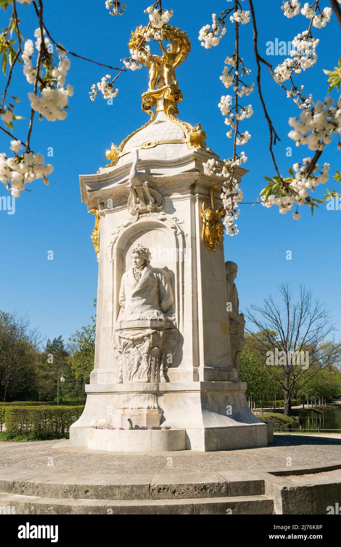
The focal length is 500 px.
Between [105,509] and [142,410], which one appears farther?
[142,410]

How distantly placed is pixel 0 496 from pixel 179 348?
470cm

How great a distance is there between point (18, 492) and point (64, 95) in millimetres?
5217

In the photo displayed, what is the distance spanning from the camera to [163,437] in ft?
29.2

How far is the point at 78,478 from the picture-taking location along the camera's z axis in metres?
6.31

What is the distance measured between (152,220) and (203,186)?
1344 millimetres

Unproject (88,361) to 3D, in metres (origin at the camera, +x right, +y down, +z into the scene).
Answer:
(-4.69, 5.04, 28.71)

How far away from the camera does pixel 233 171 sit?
5893mm

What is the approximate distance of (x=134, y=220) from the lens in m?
11.3

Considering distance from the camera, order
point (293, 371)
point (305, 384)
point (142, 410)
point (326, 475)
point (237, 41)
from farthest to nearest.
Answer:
1. point (305, 384)
2. point (293, 371)
3. point (142, 410)
4. point (326, 475)
5. point (237, 41)

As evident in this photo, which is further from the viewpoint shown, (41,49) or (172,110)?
(172,110)

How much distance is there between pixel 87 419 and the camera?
10.5 meters

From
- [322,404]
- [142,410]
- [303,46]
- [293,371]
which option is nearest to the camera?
[303,46]

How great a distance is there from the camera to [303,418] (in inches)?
1327

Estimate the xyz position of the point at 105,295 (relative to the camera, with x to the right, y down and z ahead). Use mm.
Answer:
(-1479, 494, 11365)

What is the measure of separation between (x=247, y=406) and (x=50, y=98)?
8809 mm

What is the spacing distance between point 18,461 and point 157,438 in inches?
94.2

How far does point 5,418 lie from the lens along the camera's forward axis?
2010 centimetres

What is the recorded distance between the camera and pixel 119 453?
28.5 ft

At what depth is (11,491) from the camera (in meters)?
6.42

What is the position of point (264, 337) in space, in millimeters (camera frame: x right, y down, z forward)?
(6163, 4169, 32938)

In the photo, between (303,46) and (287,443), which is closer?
(303,46)

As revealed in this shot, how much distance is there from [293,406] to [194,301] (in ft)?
155
